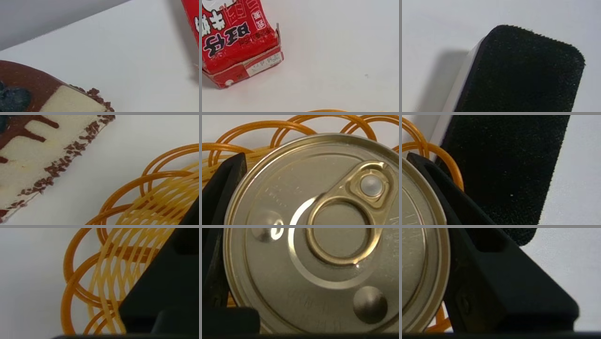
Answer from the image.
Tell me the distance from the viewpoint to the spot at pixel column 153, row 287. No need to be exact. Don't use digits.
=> seven centimetres
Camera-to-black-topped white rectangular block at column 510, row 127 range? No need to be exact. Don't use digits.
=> seventeen centimetres
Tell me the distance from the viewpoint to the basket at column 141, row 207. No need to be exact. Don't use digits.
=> fifteen centimetres
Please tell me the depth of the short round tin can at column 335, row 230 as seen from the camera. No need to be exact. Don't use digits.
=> eight centimetres
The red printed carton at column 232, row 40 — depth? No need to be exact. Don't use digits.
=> nineteen centimetres
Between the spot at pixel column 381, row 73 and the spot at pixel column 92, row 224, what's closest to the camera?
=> the spot at pixel column 92, row 224
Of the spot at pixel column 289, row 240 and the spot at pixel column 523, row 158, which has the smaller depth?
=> the spot at pixel column 289, row 240
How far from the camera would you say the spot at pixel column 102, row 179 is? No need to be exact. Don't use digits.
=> twenty centimetres
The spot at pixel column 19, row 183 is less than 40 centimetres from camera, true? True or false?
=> true
